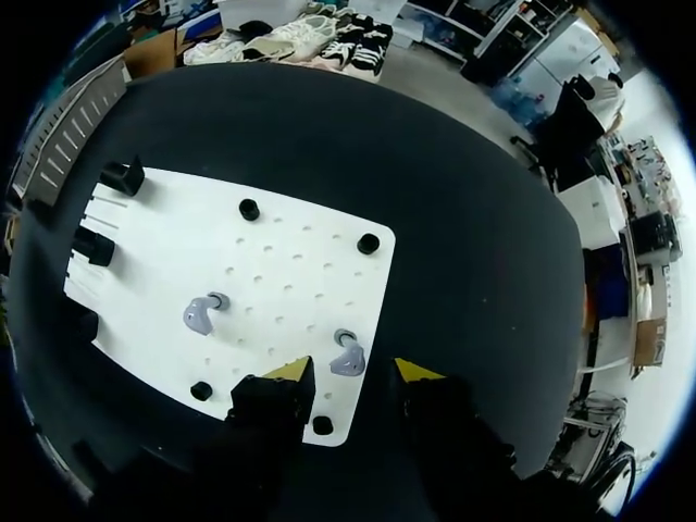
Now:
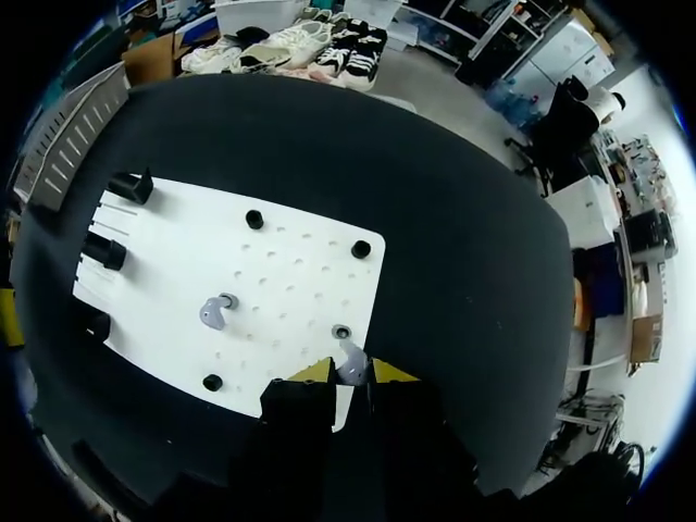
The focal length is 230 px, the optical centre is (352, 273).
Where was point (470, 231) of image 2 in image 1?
[484, 226]
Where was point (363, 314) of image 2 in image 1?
[370, 317]
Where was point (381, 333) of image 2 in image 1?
[389, 335]
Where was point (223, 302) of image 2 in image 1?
[211, 303]
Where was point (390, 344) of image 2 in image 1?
[400, 345]
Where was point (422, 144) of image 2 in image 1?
[432, 134]
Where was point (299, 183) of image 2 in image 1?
[300, 171]
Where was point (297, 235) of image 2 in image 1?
[296, 227]
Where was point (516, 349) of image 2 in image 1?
[529, 353]
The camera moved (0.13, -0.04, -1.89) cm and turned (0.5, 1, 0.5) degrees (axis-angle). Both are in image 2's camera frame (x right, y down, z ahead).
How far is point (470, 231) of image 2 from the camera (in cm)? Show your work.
Match in image 1: (484, 226)
Lens distortion: too large to triangulate
Estimated depth: about 21.4 cm
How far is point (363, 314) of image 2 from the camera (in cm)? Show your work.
Match in image 1: (370, 317)
Lens distortion: small
Without the rotation = (370, 317) rotated by (-0.5, -1, -0.5) degrees = (366, 319)
Shift in y = 319 - 314 = 5 px, too small to triangulate
Estimated depth: about 16.5 cm
